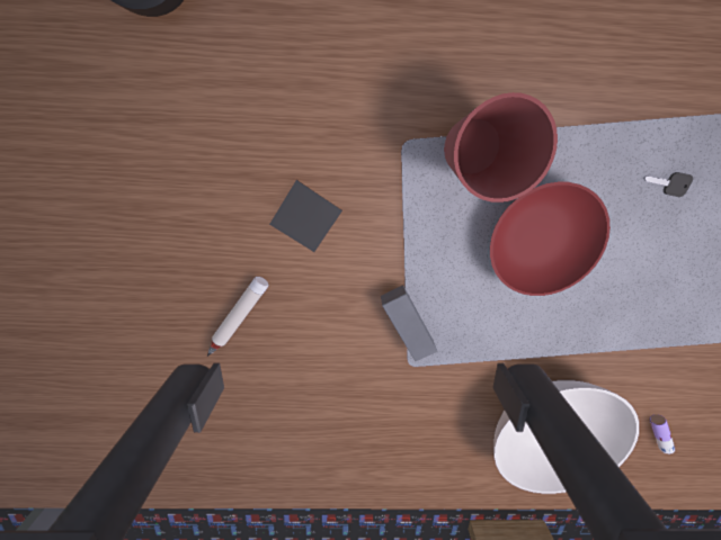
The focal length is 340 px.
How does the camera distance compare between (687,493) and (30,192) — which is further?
(687,493)

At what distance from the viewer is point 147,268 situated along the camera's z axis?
389mm

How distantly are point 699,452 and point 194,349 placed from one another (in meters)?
0.765

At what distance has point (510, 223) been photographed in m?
0.371

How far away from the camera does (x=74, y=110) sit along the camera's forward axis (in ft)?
1.074

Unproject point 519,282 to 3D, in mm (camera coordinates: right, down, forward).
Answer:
(181, 15, 385)

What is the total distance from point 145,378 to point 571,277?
542mm

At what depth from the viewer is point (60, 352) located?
42.9 centimetres

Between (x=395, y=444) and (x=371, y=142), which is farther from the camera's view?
(x=395, y=444)

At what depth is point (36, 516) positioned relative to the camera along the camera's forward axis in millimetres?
1243

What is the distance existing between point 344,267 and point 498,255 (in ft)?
0.572

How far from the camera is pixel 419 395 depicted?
468 mm

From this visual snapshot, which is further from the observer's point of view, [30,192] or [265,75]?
[30,192]

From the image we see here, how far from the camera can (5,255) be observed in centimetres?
38.0

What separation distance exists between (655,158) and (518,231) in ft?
0.504

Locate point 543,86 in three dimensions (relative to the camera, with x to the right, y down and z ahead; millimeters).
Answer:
(178, -179, 329)

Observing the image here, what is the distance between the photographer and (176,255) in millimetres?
385
